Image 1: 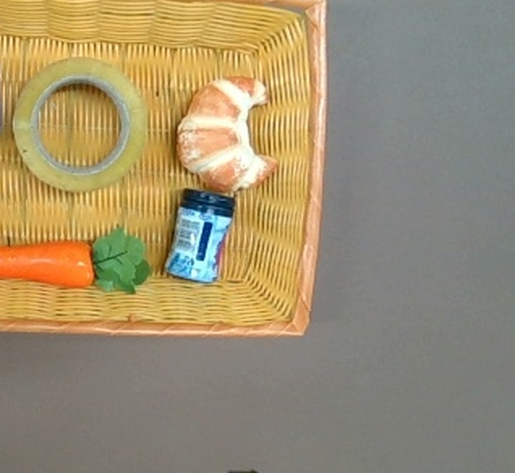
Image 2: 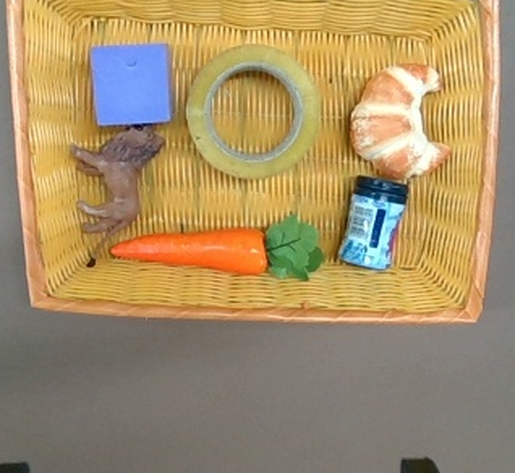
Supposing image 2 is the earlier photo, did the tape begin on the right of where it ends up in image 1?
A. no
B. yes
B.
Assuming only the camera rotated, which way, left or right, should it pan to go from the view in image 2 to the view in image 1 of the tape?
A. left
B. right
B.
